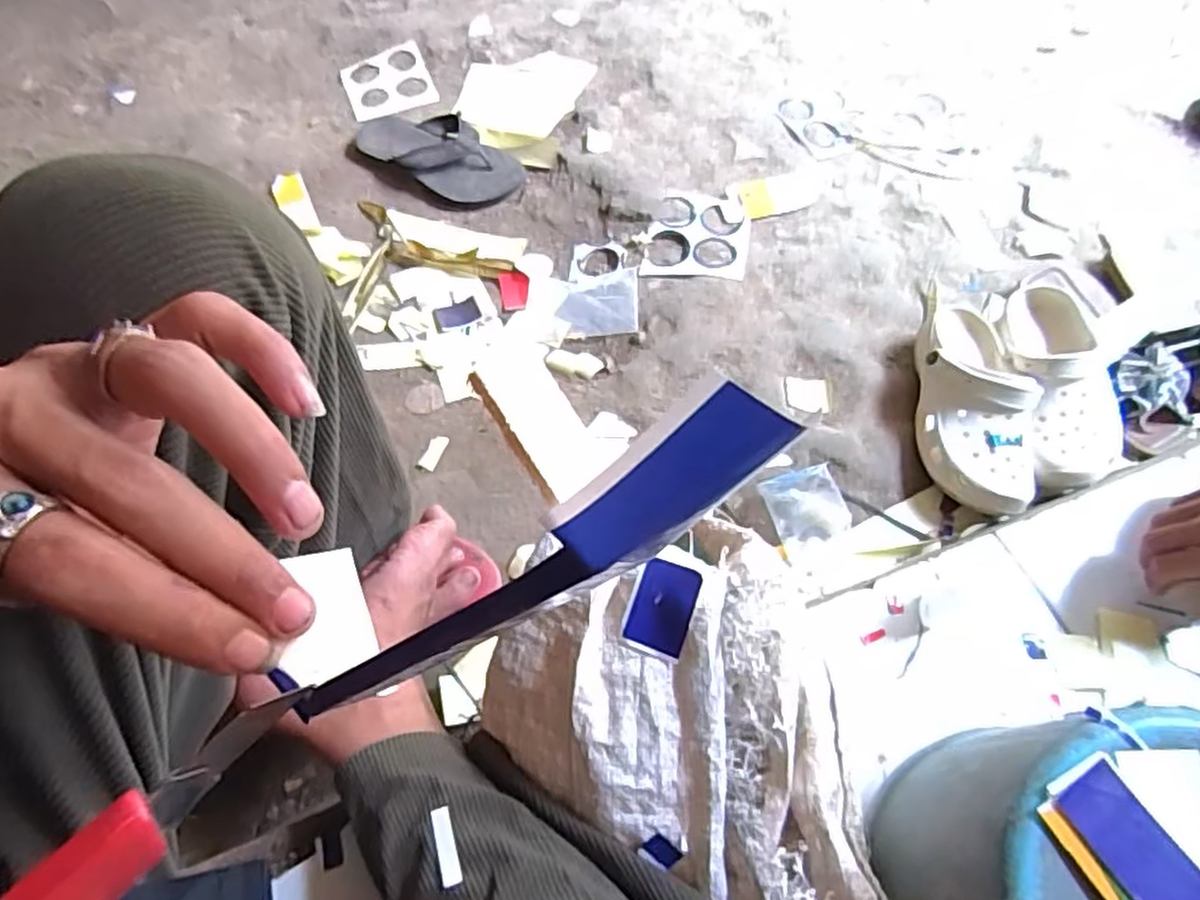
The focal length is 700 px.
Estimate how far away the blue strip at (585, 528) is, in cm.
15.1
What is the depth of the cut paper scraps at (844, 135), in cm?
101.8
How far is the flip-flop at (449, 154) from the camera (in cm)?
103.1
